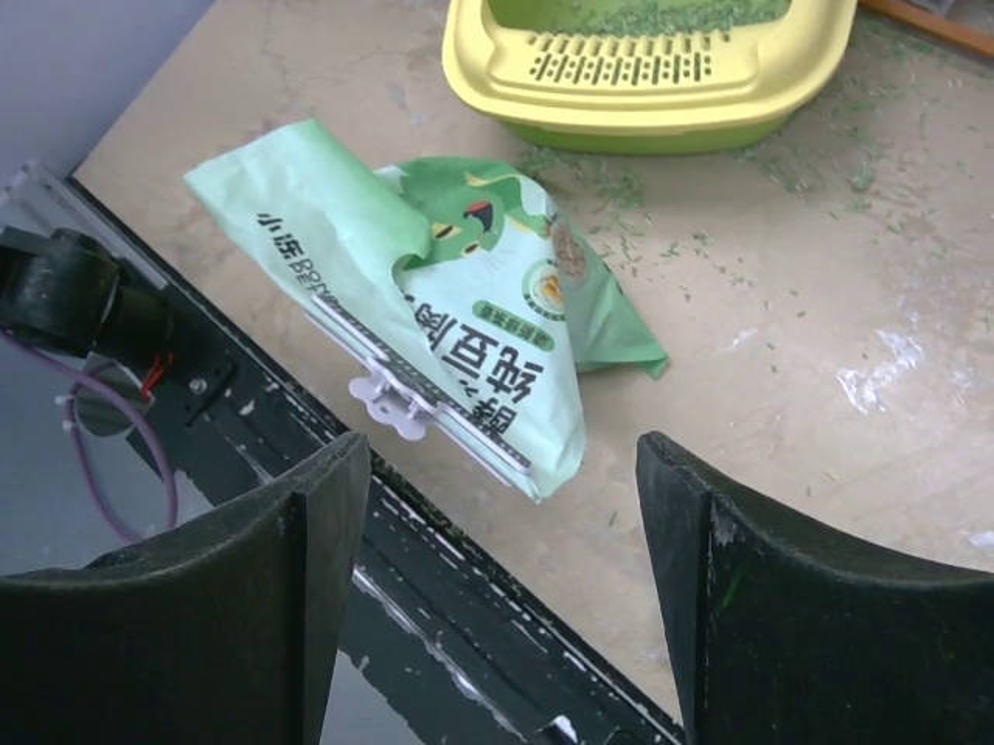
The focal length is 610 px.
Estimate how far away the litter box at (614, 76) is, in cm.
41.1
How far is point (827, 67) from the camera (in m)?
0.373
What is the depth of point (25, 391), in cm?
59.0
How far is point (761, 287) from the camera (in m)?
0.435
